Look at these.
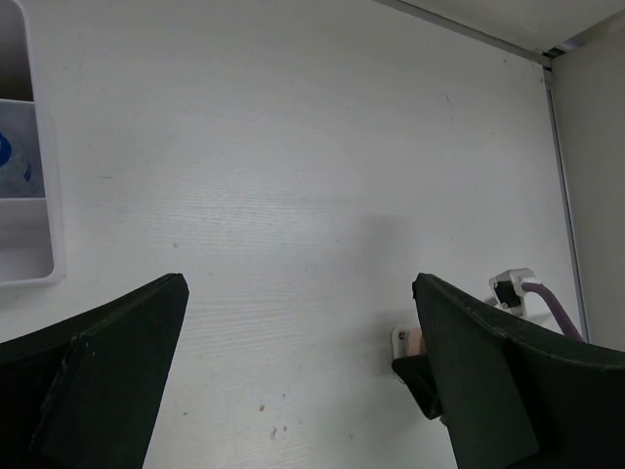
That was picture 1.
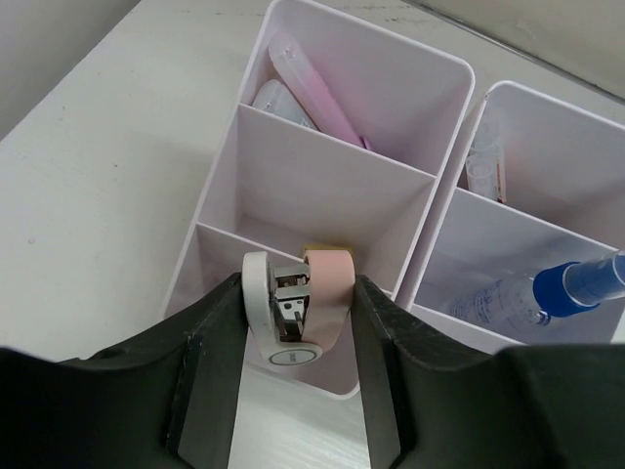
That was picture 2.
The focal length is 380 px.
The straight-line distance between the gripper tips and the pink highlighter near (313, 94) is 9.4 cm.
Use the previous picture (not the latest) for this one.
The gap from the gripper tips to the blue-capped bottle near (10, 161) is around 20.0 cm.
